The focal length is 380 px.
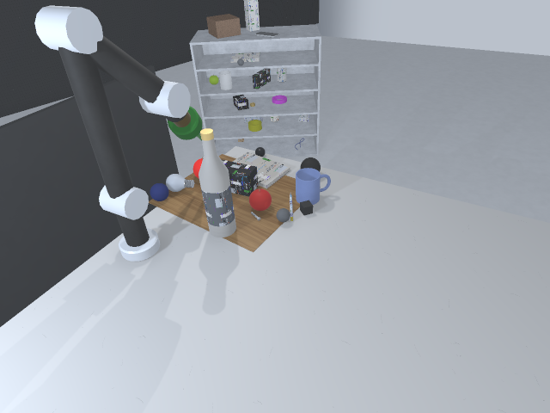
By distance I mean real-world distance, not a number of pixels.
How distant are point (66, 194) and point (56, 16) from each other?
766 millimetres

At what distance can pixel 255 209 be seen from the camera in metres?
1.11

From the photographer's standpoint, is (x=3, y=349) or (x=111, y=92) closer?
(x=3, y=349)

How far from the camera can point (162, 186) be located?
1.17 meters

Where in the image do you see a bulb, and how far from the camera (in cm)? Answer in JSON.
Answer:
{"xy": [178, 182], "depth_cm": 120.0}

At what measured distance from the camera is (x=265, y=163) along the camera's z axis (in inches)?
52.13

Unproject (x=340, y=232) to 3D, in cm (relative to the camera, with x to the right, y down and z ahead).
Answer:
(18.0, 7.2, 104.2)

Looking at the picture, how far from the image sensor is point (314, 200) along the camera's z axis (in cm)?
113.7

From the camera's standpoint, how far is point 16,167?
112.7 centimetres

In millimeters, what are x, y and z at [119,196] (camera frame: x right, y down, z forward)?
(-364, -23, 887)

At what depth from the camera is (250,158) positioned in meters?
1.36

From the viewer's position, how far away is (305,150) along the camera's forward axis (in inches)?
109.73

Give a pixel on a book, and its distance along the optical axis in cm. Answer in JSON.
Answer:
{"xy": [265, 169], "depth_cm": 129.7}

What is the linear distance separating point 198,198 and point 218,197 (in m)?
0.25

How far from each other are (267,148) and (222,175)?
1.93 meters

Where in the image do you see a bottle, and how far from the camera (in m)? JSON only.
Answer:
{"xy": [216, 189], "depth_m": 0.951}

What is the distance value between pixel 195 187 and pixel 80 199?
17.26 inches

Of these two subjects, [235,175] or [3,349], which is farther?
[235,175]

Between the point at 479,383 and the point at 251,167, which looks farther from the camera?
the point at 251,167

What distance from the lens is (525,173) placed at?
2440 millimetres

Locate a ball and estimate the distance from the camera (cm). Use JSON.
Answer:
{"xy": [159, 192], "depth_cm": 116.0}
